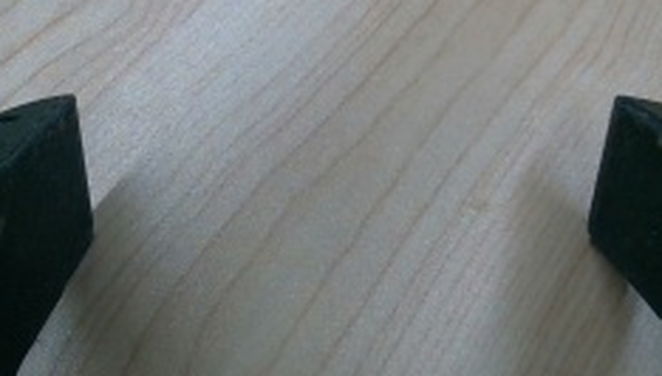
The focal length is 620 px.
- depth reading for pixel column 236, row 106: 0.107 meters
- distance pixel column 227, row 332 to pixel column 632, row 272: 0.057 meters
- range to pixel column 190, row 275: 0.096 meters
- pixel column 108, row 298 depth value: 0.094 meters
- estimated depth of pixel column 490, row 46: 0.114 meters
- pixel column 490, row 46 → pixel column 236, row 106 length: 0.048 meters
- measured depth of pixel column 38, row 52: 0.108 meters
